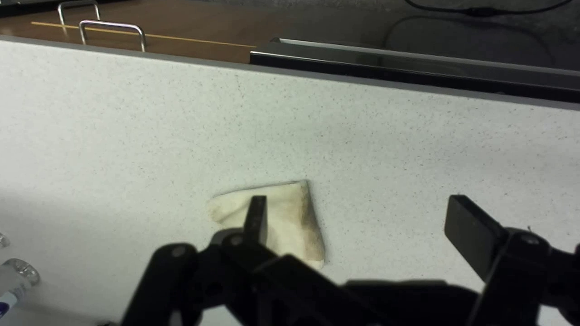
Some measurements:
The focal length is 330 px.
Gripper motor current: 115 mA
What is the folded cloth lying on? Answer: The cloth is lying on a pale speckled countertop.
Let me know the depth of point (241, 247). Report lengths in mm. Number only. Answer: 112
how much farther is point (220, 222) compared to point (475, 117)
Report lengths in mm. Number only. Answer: 110
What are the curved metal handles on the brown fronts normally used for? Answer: They are normally gripped to pull a drawer or cupboard door open.
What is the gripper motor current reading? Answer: The gripper motor current is 115 mA.
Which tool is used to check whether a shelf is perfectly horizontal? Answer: A spirit level.
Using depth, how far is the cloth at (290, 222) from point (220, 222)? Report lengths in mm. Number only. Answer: 100
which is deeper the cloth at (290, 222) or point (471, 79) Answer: cloth at (290, 222)
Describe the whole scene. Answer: A pale speckled countertop fills most of the view, with a folded, stained cream cloth lying on it and dark gripper parts in the foreground. Beyond the counter's edge are brown fronts with metal handles and a glossy black surface. Part of a clear bottle or similar clear item shows at the left edge.
